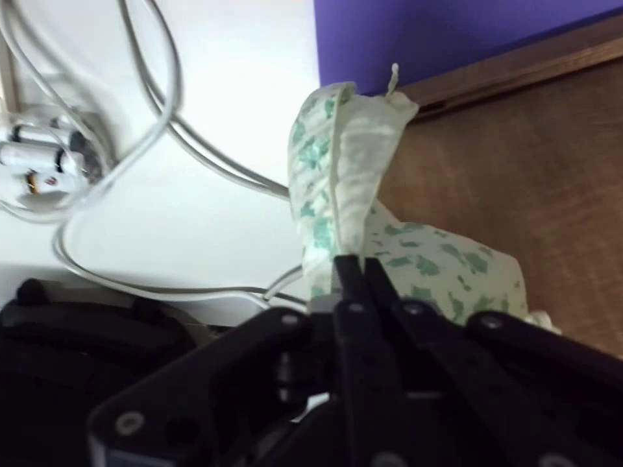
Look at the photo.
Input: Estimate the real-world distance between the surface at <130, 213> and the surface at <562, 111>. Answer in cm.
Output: 44.0 cm.
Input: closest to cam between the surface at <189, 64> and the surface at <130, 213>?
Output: The surface at <189, 64>.
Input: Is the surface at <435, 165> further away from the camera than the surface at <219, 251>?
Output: No.
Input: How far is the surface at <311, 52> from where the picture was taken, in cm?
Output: 43.7 cm.
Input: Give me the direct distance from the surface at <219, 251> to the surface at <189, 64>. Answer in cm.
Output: 21.4 cm.
